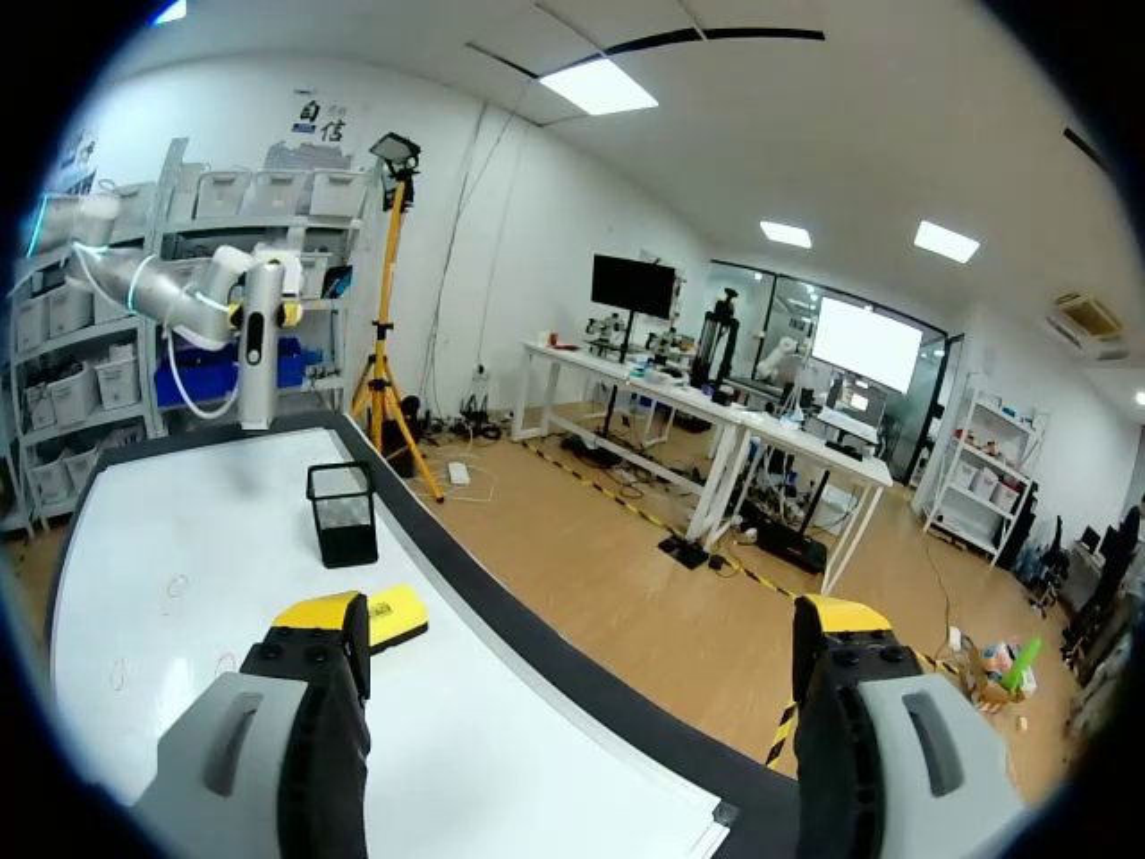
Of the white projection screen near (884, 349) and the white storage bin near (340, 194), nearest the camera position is the white storage bin.
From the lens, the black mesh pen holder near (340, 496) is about 32.4 centimeters away.
